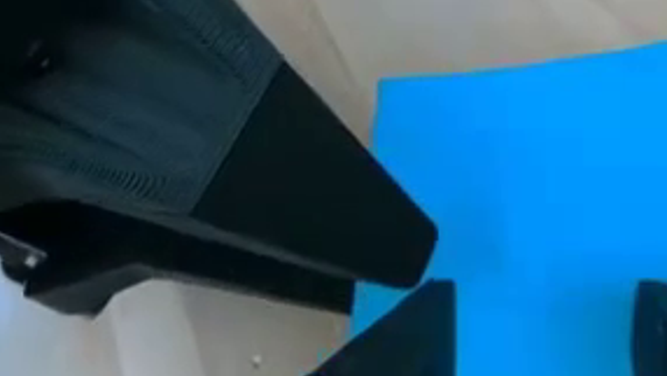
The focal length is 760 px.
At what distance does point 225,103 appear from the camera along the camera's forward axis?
11.9cm

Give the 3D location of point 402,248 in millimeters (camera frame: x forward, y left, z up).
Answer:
(123, -12, -10)

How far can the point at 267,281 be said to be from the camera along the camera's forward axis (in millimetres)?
156

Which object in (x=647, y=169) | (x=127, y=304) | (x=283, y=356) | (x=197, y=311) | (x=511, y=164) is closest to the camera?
(x=647, y=169)

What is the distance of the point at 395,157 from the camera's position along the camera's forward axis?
0.151m

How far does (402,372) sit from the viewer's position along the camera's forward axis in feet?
0.243

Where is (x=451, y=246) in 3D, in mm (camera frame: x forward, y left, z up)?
(136, -22, -11)

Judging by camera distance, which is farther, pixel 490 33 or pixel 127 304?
pixel 127 304

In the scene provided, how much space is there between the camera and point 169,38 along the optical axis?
119 mm

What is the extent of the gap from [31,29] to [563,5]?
80mm

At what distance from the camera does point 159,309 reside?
0.779ft

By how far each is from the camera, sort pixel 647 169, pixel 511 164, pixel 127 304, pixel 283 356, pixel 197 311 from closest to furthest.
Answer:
pixel 647 169, pixel 511 164, pixel 283 356, pixel 197 311, pixel 127 304

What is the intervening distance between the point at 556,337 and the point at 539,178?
0.026m

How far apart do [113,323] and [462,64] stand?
0.561 feet

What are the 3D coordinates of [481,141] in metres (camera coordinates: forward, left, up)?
(0.133, -0.027, 0.008)

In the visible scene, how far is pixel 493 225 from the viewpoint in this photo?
0.423 feet

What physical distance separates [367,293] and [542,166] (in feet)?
0.160

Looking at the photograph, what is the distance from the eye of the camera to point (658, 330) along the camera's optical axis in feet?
0.284

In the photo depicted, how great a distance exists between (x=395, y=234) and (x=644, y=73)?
47 mm

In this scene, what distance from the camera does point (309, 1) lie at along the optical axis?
0.603 feet

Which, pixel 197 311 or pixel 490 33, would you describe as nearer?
pixel 490 33

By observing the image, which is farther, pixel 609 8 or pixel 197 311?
pixel 197 311

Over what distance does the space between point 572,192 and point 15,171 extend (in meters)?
0.080
